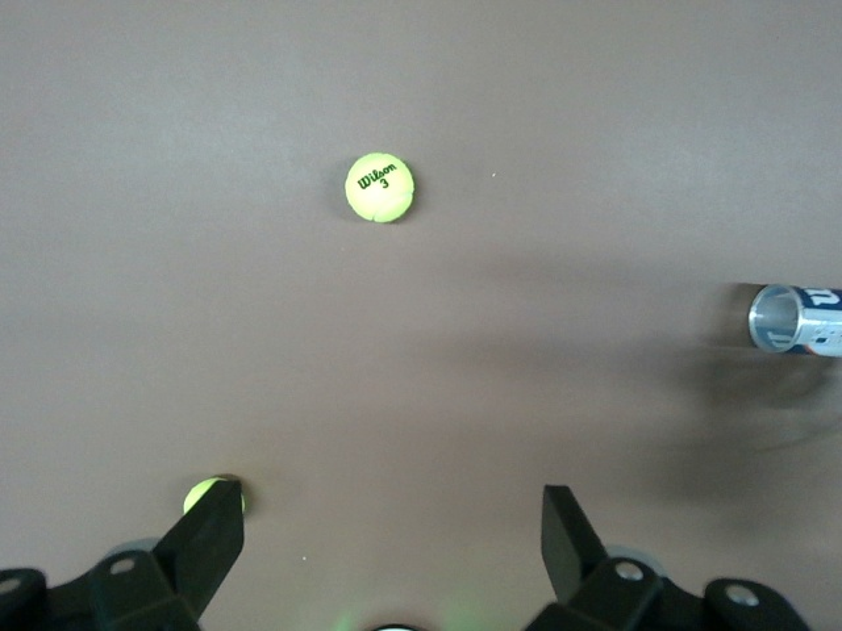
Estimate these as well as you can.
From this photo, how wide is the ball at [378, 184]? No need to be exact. about 67 mm
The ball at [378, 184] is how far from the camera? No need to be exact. about 491 mm
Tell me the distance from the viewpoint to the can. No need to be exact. about 537 mm
